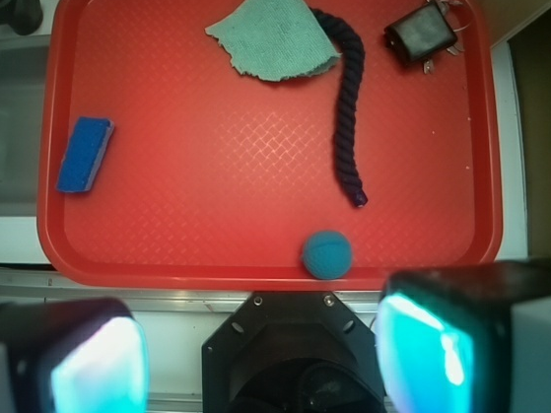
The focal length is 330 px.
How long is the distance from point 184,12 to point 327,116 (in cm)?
17.1

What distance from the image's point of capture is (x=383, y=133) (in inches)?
12.00

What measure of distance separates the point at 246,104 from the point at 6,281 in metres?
0.28

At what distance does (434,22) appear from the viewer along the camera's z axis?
0.29 m

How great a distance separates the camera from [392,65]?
0.31 m

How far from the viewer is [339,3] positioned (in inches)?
12.16

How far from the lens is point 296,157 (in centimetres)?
29.9

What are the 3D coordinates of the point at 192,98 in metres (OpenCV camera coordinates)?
(-0.077, -0.101, 0.297)

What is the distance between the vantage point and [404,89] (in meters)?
0.31

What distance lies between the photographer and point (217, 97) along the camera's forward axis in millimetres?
299

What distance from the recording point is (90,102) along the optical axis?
29.1cm

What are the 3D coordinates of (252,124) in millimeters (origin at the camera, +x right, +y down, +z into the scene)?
(-21, -75, 298)

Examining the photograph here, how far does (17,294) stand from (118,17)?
0.926 ft

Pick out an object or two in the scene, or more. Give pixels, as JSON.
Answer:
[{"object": "small rectangular blue sponge", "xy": [86, 154]}]

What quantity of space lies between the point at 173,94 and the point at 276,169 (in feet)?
0.39
